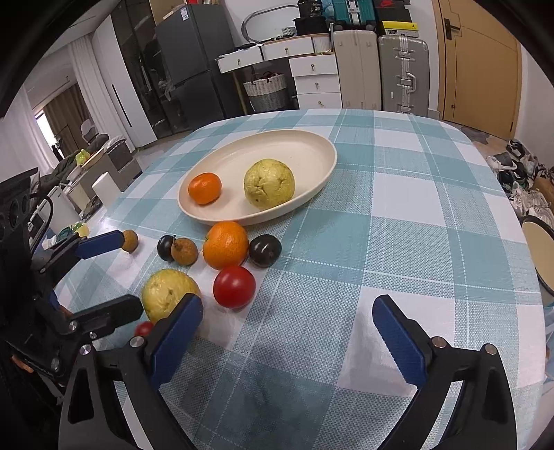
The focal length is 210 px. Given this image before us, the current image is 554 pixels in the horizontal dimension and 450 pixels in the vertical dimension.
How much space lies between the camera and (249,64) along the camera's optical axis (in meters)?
1.380

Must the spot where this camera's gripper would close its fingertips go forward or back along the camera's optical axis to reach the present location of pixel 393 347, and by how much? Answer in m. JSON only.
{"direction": "back", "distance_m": 0.047}

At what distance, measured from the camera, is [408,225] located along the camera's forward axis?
0.189 m

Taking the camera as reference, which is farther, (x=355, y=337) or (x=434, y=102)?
(x=434, y=102)

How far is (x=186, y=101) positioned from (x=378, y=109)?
1.976 m

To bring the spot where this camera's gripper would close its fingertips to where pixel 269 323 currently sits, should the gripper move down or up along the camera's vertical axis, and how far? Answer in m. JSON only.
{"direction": "down", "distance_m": 0.029}

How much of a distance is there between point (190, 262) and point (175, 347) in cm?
14.0

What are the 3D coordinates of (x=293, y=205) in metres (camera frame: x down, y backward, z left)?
(-0.033, -0.204, -0.006)

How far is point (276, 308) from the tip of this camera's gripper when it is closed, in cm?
4.1

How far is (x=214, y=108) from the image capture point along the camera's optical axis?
5.923 ft

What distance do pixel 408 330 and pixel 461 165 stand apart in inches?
12.71

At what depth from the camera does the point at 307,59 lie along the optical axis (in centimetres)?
125.4

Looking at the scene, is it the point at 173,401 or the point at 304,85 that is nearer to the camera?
the point at 173,401

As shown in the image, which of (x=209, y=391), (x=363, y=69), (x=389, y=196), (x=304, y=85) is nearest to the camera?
(x=209, y=391)

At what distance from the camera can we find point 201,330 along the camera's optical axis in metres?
0.161

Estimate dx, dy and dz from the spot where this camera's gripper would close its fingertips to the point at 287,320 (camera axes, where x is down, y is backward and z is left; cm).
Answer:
(2.6, -2.7, 0.1)

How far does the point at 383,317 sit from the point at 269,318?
92mm

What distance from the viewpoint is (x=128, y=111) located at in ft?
7.219

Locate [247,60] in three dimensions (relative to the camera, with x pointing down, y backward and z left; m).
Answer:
(-1.575, -1.344, 0.347)

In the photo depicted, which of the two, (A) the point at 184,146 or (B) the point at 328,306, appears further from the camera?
(A) the point at 184,146

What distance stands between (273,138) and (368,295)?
297 mm

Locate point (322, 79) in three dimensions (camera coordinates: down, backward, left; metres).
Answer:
(-1.323, -1.373, -0.289)

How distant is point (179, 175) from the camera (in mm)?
373

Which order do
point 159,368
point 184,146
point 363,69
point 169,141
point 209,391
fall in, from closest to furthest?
point 159,368
point 209,391
point 184,146
point 363,69
point 169,141

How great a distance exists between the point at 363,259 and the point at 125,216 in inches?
16.57

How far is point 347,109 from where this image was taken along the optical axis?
439mm

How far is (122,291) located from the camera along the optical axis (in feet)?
0.678
